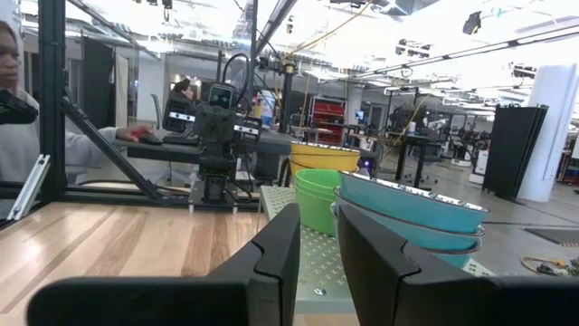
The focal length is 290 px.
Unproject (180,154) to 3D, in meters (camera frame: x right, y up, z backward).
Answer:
(-0.447, 0.046, -1.204)

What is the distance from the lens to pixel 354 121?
4977mm

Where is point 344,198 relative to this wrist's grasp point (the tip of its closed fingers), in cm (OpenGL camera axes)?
(3.2, -0.7, -11.8)

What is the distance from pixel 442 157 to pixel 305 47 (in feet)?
10.039

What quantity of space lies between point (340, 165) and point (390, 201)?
0.261 m

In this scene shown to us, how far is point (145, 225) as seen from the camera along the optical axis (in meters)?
0.612

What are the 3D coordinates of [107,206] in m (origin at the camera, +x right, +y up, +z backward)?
(-0.426, -0.096, -0.680)

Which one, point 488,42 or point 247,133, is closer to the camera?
point 247,133

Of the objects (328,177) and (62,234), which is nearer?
(328,177)

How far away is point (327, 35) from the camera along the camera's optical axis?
4.611 meters

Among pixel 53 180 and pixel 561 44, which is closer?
pixel 53 180

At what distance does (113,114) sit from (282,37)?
2.715 metres

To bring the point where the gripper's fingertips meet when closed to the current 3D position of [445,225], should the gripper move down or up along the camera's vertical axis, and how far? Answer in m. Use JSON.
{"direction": "down", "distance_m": 0.025}

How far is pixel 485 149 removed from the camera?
512.6 cm

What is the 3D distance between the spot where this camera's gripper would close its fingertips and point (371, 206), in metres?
0.125

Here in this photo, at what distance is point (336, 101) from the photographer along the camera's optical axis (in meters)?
4.857

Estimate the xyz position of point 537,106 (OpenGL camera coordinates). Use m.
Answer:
(3.812, 0.909, -4.453)

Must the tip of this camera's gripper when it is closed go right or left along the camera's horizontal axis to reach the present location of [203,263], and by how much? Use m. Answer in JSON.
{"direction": "left", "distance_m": 0.158}

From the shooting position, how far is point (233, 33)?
450.5 centimetres

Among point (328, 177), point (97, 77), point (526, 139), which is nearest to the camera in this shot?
point (328, 177)

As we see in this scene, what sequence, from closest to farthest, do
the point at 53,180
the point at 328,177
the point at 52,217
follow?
the point at 328,177 < the point at 52,217 < the point at 53,180

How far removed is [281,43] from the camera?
4.675m

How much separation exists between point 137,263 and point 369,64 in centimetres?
507.9

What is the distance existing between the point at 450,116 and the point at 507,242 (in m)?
2.458

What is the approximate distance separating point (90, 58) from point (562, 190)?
8251 millimetres

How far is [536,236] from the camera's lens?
3.625 meters

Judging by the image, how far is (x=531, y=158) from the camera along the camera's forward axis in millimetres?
4621
